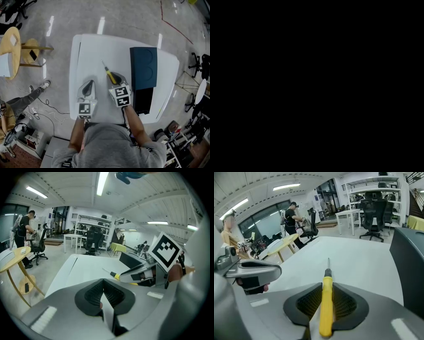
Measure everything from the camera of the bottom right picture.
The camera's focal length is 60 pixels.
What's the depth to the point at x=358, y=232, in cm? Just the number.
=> 183.0
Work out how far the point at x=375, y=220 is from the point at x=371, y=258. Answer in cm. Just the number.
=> 139.8
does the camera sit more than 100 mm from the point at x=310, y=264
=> Yes.
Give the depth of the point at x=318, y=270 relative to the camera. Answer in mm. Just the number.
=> 166
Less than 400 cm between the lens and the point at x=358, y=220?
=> Yes.
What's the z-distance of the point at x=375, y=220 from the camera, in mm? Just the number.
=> 834
